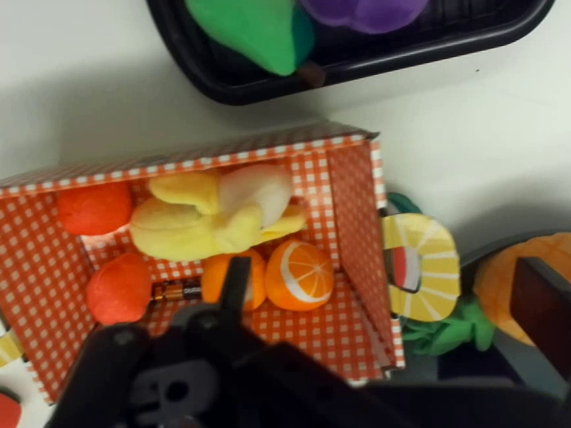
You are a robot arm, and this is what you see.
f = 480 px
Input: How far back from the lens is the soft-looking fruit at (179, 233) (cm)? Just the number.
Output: 34.4
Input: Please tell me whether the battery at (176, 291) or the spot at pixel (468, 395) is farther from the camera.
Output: battery at (176, 291)
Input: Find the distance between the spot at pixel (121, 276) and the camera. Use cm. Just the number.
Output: 37.5
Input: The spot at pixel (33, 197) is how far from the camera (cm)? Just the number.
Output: 35.8
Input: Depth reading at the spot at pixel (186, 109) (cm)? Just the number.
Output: 36.5
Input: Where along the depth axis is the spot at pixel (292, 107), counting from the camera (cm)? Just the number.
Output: 36.1
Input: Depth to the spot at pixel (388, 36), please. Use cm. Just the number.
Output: 32.3
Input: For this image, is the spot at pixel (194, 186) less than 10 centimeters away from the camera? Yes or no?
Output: No
